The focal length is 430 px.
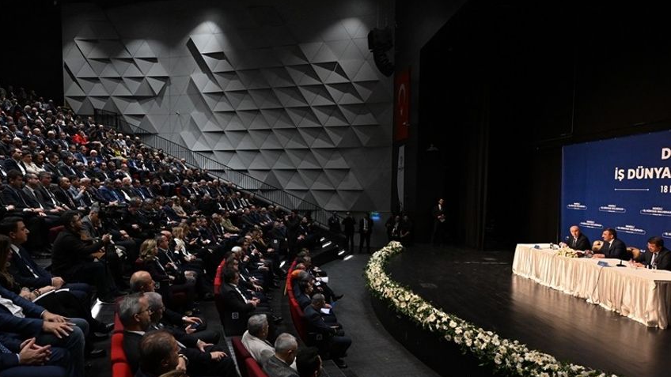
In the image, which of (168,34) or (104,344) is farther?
(168,34)

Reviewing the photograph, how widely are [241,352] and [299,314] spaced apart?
2.29 meters

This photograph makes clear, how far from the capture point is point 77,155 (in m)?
10.5

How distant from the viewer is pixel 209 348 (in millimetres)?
3551

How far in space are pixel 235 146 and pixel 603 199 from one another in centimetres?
1263

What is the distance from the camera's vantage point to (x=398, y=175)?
51.9 ft

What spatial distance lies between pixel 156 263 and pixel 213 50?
45.0ft

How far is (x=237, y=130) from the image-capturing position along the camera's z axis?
17316mm

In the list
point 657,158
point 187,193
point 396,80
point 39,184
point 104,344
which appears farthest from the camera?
point 396,80

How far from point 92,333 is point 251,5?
15.7m

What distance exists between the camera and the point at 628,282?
5766 millimetres

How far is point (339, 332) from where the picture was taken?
555 cm

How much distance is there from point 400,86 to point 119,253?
11282mm

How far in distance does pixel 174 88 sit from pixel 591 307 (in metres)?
16.0

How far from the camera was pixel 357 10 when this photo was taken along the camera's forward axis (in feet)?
53.7

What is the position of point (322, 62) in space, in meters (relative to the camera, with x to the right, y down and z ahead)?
(-0.58, -4.69, 16.65)

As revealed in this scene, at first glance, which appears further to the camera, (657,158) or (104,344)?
(657,158)

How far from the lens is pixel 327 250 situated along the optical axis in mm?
13018

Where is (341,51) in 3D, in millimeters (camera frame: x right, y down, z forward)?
(126, -5043, 16548)

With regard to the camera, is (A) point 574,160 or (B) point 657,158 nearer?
(B) point 657,158

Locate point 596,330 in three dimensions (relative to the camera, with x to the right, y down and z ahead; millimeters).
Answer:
(2897, 1615, 5141)

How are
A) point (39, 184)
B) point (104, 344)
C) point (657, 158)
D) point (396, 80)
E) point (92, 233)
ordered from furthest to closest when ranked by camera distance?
1. point (396, 80)
2. point (657, 158)
3. point (39, 184)
4. point (92, 233)
5. point (104, 344)

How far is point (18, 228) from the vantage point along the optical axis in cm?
342
